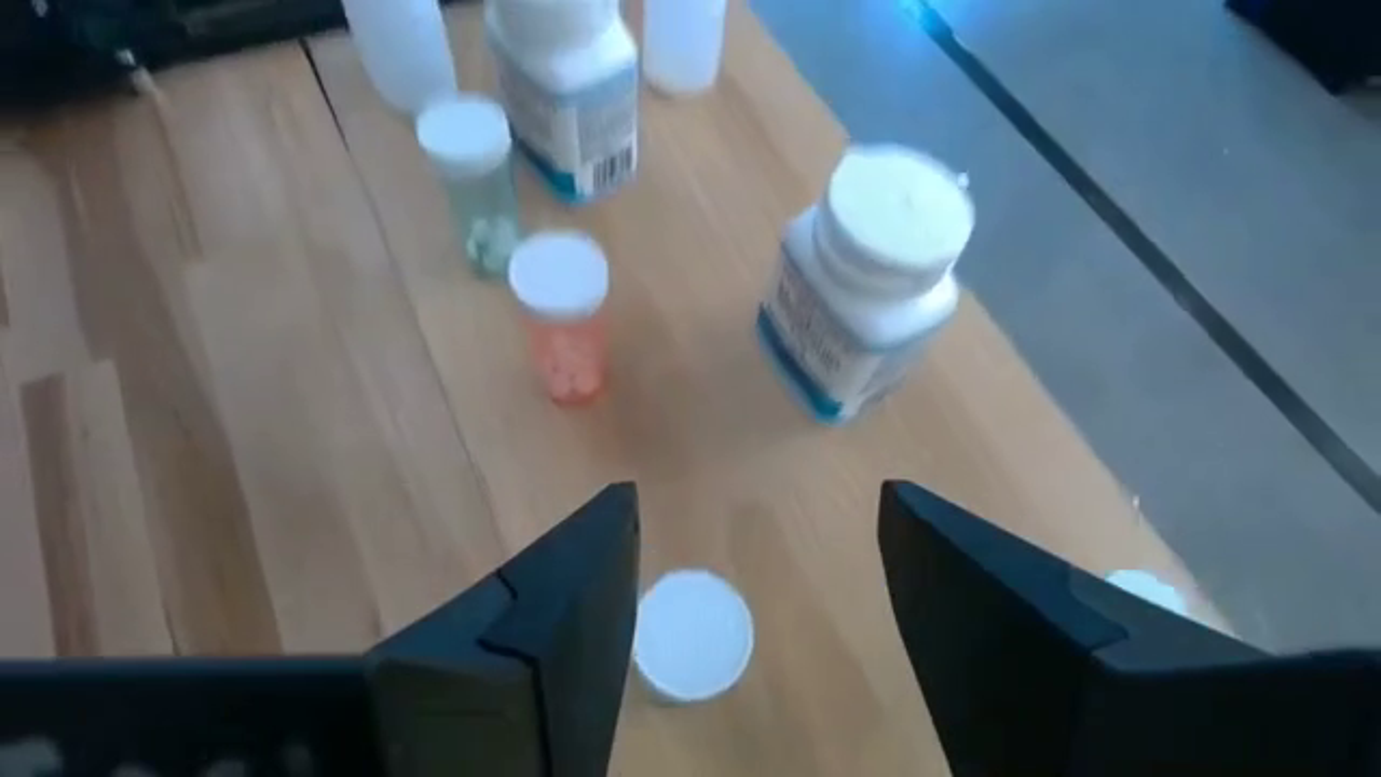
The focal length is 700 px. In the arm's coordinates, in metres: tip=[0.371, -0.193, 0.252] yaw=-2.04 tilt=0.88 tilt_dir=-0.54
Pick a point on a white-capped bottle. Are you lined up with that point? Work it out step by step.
White-capped bottle: pixel (691, 635)
Going straight down, the gripper lands at: (730, 588)
Gap right in the picture ≈ -0.008 m
Gap up in the picture ≈ -0.010 m
Picture right, in the arm's axes = (cos(yaw), sin(yaw)) = (cos(-2.04), sin(-2.04)) = (-0.452, -0.892)
Picture up, in the arm's axes = (-sin(yaw), cos(yaw)) = (0.892, -0.452)
Move = gap right · picture right + gap up · picture up = -0.008 · (-0.452, -0.892) + (-0.010) · (0.892, -0.452) = (-0.005, 0.012) m
Target = tip + move = (0.371, -0.193) + (-0.005, 0.012) = (0.366, -0.181) m
Length of the move = √((-0.005)² + 0.012²) = 0.013 m
Lined up (within 0.02 m)? 0.013 < 0.02, so yes
